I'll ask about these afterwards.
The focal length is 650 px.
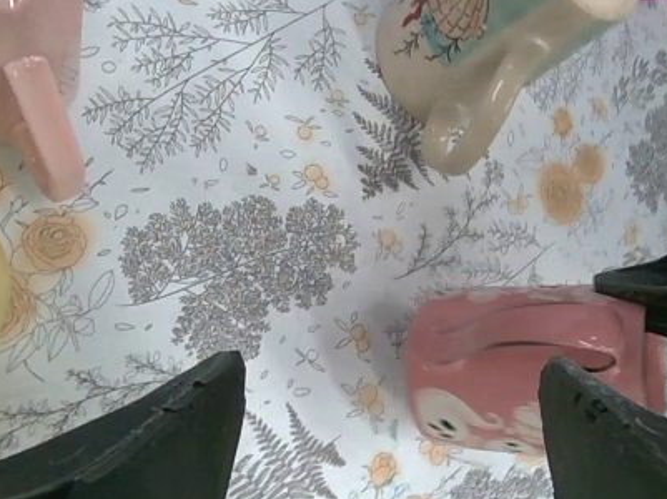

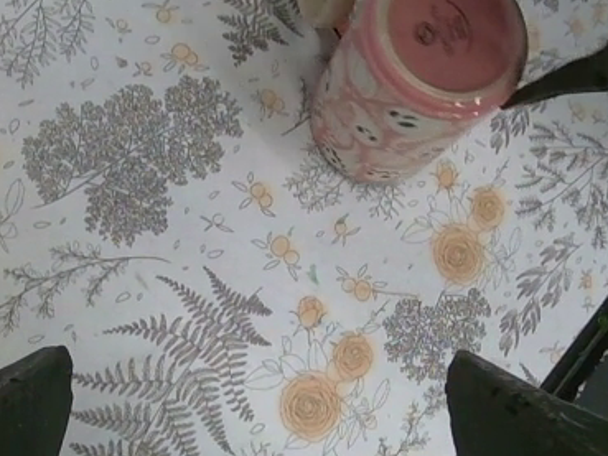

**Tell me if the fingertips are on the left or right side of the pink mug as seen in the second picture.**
left

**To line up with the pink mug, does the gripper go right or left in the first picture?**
right

